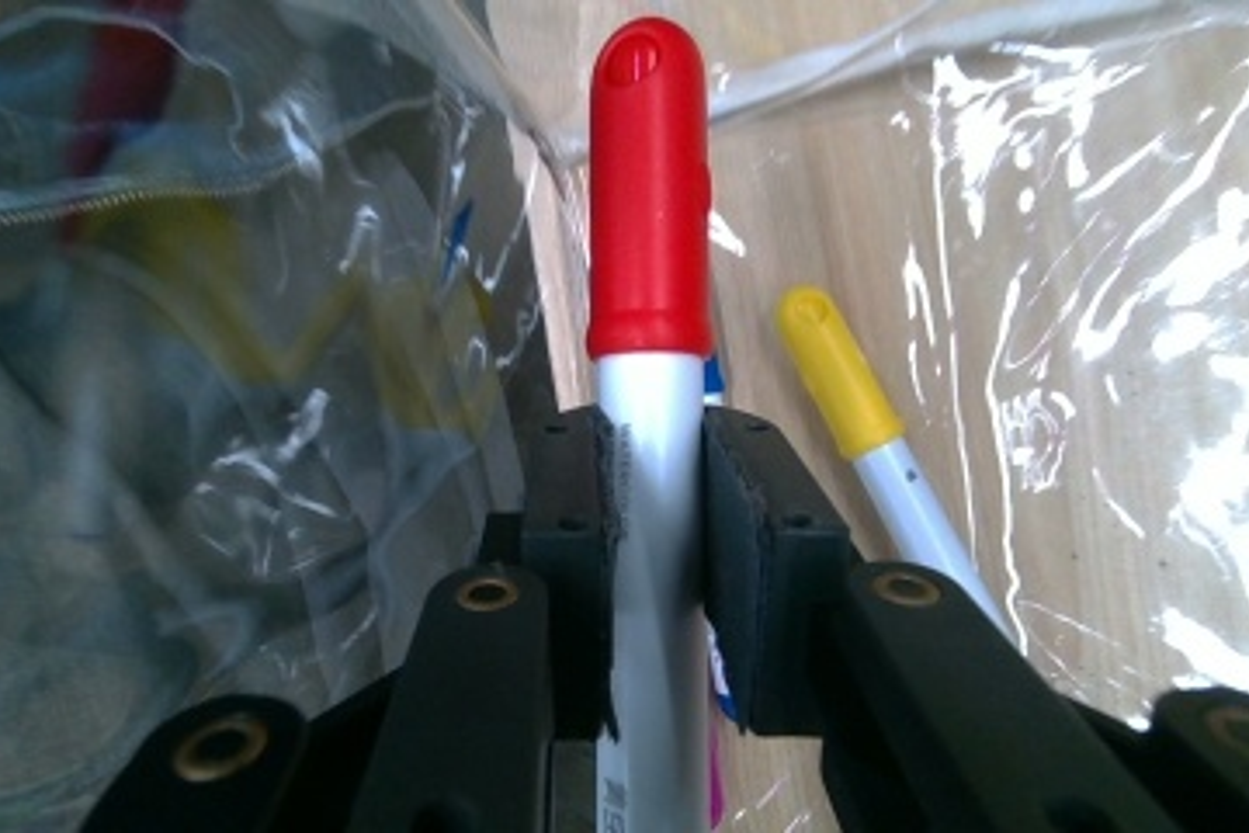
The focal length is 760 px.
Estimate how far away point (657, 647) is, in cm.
9.9
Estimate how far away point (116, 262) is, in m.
0.250
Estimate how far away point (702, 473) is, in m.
0.108
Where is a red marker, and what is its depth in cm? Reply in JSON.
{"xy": [650, 338], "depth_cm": 10.7}
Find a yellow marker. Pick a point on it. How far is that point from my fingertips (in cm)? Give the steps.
Where the fingertips would meet: at (644, 474), depth ≈ 11.2 cm
Yellow marker: at (865, 425), depth ≈ 19.1 cm
Ahead = object depth - fingertip depth = 19.1 - 11.2 = 7.9 cm
Right of the fingertips ≈ 6.3 cm
Down from the fingertips ≈ -0.7 cm
Distance = sqrt(ahead^2 + right^2 + down^2) = sqrt(7.9^2 + 6.3^2 + (-0.7)^2) = 10.1 cm
